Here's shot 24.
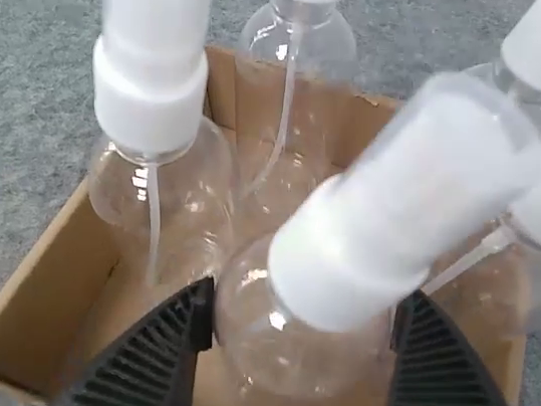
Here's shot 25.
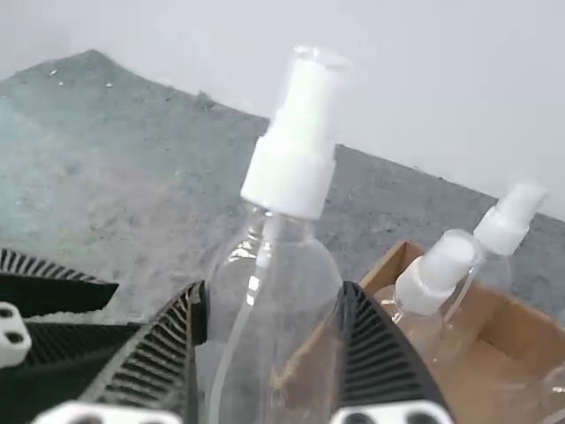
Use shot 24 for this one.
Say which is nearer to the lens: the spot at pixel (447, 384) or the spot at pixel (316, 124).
spot at pixel (447, 384)

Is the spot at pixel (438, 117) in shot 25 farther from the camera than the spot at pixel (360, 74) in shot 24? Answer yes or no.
yes

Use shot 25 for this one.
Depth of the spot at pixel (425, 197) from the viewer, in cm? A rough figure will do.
44

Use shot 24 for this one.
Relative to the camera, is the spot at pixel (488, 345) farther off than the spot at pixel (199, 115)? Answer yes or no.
yes

